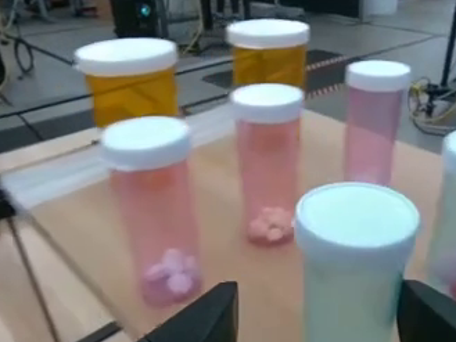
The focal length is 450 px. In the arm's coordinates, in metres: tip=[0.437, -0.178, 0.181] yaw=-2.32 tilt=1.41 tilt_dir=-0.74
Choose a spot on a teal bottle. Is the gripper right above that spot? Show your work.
Teal bottle: pixel (352, 301)
Where the gripper would land: (320, 300)
Gap right in the image: about 0.007 m
Gap up in the image: about -0.007 m
Image right, in the arm's axes = (cos(yaw), sin(yaw)) = (cos(-2.32), sin(-2.32)) = (-0.681, -0.732)
Image up, in the arm's axes = (-sin(yaw), cos(yaw)) = (0.732, -0.681)
Move = gap right * image right + gap up * image up = 0.007 * (-0.681, -0.732) + (-0.007) * (0.732, -0.681) = (-0.010, 0.000) m
Target = tip + move = (0.437, -0.178) + (-0.010, 0.000) = (0.427, -0.178) m
Distance to move = sqrt((-0.010)^2 + 0.000^2) = 0.010 m
Lined up (within 0.02 m)? 0.010 < 0.02, so yes
